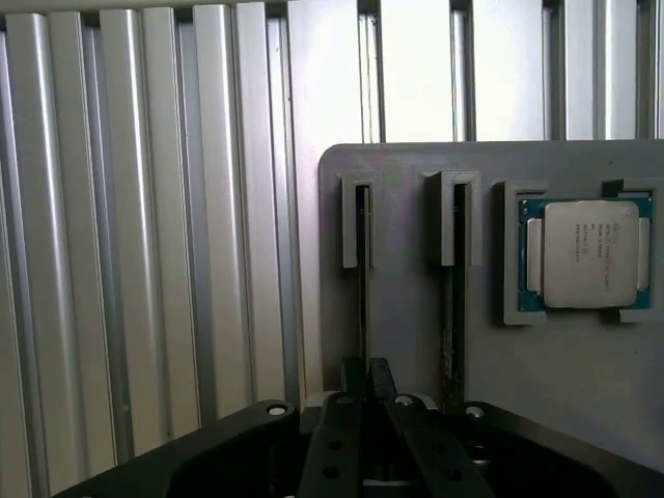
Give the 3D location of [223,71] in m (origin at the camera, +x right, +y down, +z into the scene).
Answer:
(-0.047, -0.080, 0.177)

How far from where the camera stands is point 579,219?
157mm

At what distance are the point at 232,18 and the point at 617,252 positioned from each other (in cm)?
18.6

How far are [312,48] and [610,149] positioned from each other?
5.26 inches

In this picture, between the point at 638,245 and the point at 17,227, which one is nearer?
the point at 638,245

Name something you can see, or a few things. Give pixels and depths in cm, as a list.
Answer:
- gray holder (581,384): 17.5 cm
- counter (156,259): 18.2 cm
- ram (361,259): 15.4 cm

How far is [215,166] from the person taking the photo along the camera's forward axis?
0.179 metres

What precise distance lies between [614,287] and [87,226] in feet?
0.728

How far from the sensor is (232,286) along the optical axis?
0.594 ft

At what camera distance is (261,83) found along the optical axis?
177 millimetres

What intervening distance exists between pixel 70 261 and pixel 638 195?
0.241m

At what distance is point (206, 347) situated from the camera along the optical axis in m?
0.183

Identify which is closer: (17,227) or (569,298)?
(569,298)

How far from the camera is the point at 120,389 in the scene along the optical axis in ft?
0.605

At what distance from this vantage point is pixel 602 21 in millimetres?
176

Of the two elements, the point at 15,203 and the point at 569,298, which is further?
the point at 15,203

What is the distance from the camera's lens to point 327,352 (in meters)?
0.177

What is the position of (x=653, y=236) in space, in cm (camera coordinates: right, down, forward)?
(12.7, -0.7, 16.0)
